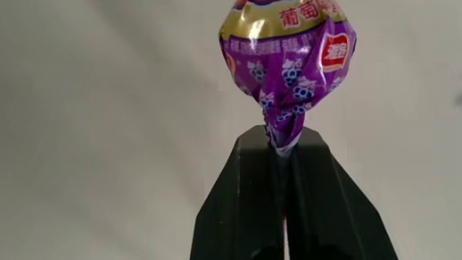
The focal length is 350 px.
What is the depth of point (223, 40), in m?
0.08
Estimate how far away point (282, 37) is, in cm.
7.1
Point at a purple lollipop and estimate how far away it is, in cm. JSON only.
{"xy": [287, 53], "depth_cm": 7.0}
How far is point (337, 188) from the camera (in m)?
0.07
